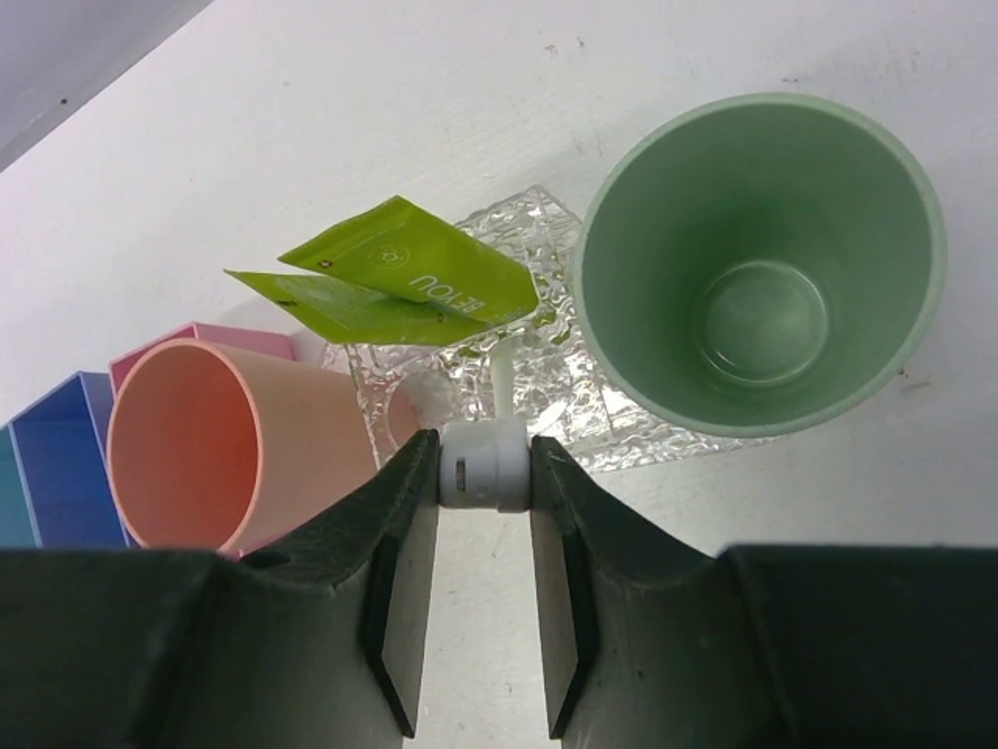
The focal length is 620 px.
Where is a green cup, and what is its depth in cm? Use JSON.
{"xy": [760, 272], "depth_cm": 26.8}
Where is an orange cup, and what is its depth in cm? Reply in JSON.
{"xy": [234, 443], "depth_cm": 29.9}
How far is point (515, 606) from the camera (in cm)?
31.6
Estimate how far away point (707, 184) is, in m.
0.192
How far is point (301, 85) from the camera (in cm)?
38.8
